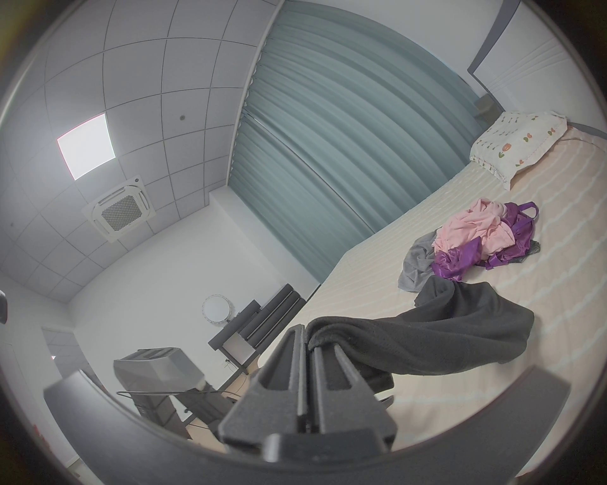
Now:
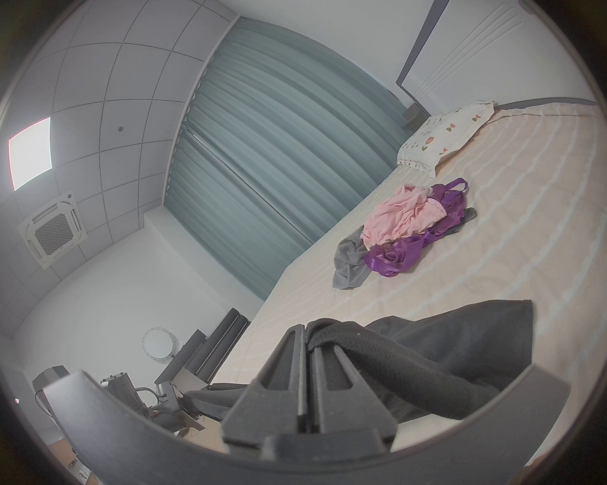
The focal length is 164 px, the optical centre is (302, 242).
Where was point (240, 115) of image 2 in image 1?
[302, 98]
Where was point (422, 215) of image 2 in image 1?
[493, 238]
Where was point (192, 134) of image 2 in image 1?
[254, 119]
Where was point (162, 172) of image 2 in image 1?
[226, 155]
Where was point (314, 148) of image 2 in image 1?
[381, 134]
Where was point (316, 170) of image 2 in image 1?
[383, 157]
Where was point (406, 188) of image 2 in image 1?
[482, 202]
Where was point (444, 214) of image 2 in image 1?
[512, 242]
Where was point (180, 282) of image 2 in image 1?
[242, 256]
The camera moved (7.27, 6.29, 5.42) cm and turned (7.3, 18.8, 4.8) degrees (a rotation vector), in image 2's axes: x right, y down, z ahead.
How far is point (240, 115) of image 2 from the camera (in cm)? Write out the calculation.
Same point in image 1: (302, 98)
Lens distortion: too large to triangulate
Estimated depth ≈ 147.2 cm
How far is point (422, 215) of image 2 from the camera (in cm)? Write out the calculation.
Same point in image 1: (493, 238)
Lens distortion: too large to triangulate
Estimated depth ≈ 35.0 cm
